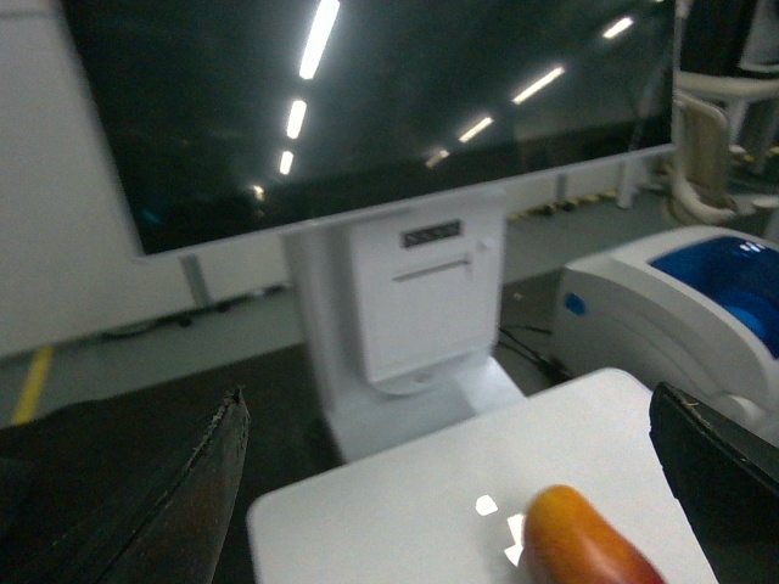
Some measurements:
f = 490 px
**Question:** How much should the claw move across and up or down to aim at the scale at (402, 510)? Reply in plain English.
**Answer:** 0.7 cm to the left and 24.4 cm down to line up with the scale at (402, 510).

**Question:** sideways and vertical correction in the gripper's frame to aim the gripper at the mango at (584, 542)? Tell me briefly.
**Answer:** Go 9.6 cm to the right and 18.7 cm down.

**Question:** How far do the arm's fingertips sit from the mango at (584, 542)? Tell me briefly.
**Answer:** It measures 22.9 cm.

